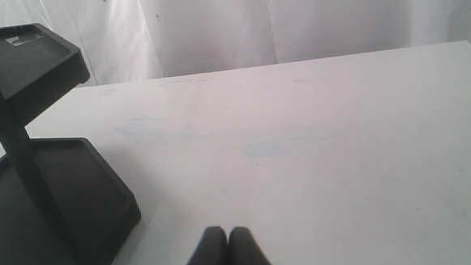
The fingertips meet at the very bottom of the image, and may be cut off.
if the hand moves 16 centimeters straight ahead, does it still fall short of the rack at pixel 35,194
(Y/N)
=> N
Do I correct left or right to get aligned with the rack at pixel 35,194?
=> left
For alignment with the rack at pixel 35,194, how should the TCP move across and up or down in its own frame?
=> left by 11.6 centimeters and down by 4.0 centimeters
